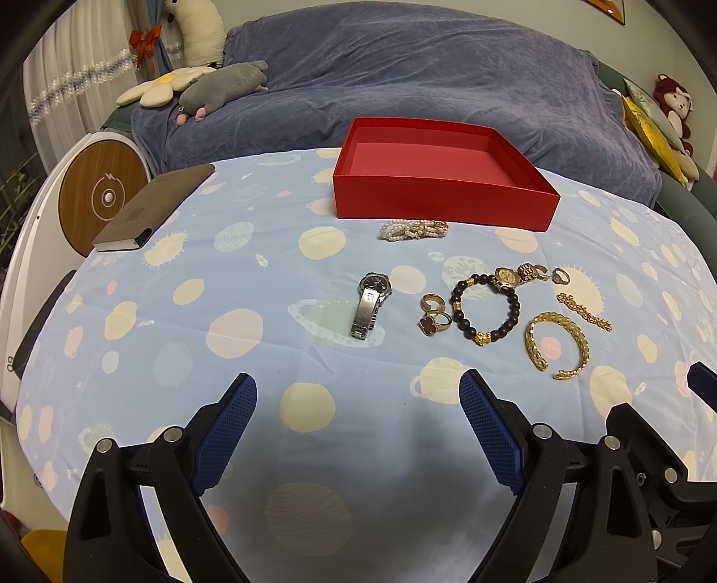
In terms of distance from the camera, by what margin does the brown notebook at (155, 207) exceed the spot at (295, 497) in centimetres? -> 19.0 cm
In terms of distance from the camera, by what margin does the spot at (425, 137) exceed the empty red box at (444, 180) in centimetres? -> 17.0 cm
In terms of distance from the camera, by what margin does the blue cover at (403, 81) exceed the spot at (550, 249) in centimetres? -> 59.9 cm
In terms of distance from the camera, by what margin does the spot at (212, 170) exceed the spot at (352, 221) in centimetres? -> 11.9 cm
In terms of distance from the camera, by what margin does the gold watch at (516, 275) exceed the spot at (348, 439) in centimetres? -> 6.3 cm
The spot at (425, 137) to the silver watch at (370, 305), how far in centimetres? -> 36.9 cm
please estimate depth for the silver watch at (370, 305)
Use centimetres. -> 18.2 cm
